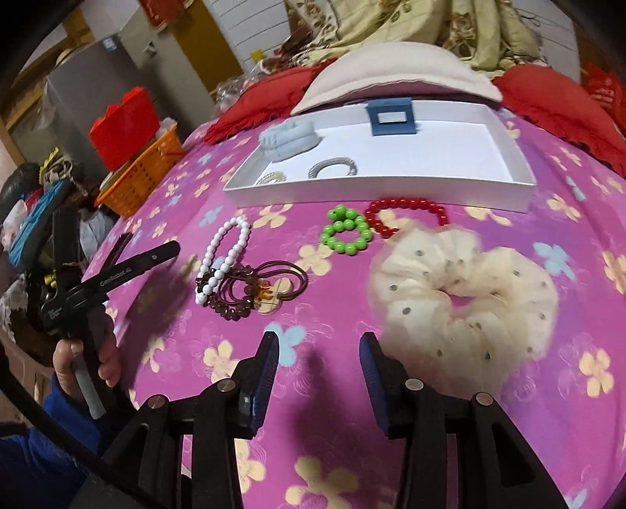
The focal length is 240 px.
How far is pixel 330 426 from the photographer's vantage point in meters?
0.127

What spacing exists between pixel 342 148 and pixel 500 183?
21.3 centimetres

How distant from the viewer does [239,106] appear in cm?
52.2

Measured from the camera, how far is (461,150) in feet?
0.722

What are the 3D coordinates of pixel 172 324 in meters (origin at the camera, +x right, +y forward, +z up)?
(-0.154, 0.225, -0.050)

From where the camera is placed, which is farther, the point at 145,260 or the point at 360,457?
the point at 145,260

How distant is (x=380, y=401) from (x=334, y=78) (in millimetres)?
541

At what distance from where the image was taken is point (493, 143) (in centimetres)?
21.3

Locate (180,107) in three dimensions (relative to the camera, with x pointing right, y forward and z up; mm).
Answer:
(-1020, 1279, 1296)

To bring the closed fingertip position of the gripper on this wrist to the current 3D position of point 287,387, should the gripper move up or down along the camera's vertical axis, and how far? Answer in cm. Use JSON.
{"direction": "down", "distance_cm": 3.7}

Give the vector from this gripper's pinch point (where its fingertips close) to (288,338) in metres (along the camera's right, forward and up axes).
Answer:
(-0.020, 0.043, -0.007)

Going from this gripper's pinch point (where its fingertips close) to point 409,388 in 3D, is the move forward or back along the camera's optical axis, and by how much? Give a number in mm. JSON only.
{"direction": "back", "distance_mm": 57}

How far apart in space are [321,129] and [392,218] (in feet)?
0.864

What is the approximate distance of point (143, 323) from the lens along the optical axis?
247 millimetres

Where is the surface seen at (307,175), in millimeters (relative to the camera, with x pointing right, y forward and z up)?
(-9, 280, 128)

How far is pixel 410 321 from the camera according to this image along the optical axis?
0.367 ft

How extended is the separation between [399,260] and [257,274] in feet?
0.414

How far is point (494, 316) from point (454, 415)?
0.204ft

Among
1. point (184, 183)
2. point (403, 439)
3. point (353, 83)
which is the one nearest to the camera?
point (403, 439)

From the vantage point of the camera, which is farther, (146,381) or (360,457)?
(146,381)

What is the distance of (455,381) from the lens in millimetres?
94

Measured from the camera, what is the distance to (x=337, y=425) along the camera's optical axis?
12.7 cm

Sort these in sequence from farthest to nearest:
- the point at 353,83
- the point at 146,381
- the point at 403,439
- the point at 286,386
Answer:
1. the point at 353,83
2. the point at 146,381
3. the point at 286,386
4. the point at 403,439

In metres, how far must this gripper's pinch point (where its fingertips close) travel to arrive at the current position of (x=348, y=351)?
0.032

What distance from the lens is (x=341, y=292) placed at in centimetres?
17.8

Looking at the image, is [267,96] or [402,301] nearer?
[402,301]

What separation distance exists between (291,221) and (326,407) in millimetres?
179
